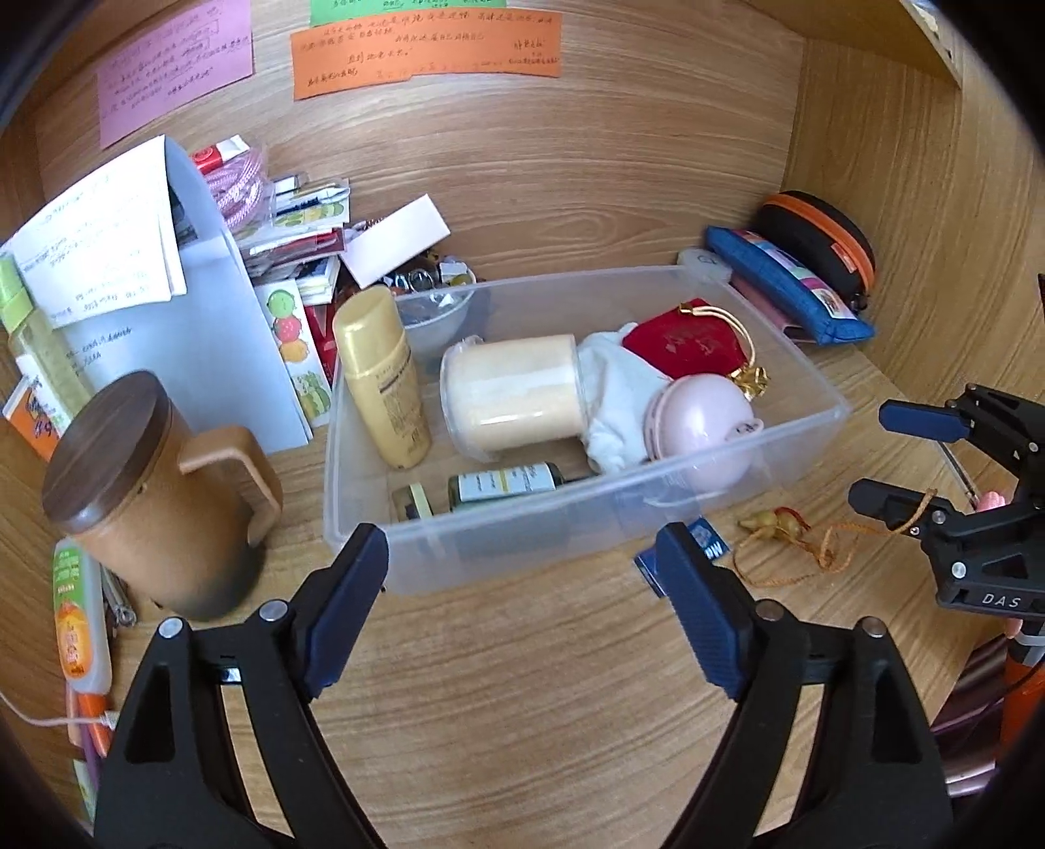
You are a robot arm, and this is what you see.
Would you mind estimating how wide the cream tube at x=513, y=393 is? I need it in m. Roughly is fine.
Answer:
0.07 m
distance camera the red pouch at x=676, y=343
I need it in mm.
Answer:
233 mm
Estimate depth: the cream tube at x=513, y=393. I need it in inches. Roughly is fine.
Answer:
7 in
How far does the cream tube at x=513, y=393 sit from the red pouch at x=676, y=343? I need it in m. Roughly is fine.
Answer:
0.12 m
